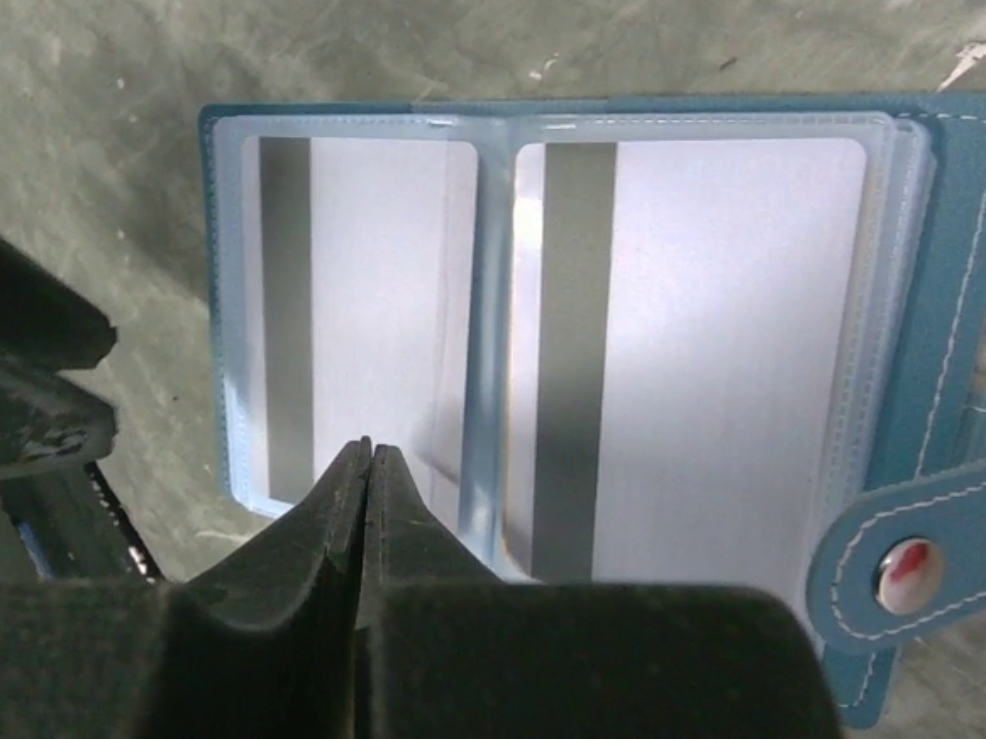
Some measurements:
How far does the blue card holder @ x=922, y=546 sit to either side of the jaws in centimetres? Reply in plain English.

The off-center distance of the blue card holder from the gripper centerline is 6.9 centimetres to the right.

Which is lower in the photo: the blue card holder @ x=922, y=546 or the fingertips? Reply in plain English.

In the photo, the blue card holder @ x=922, y=546 appears lower than the fingertips.

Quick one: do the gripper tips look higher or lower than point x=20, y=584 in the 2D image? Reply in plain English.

In the 2D image, the gripper tips appear higher than point x=20, y=584.

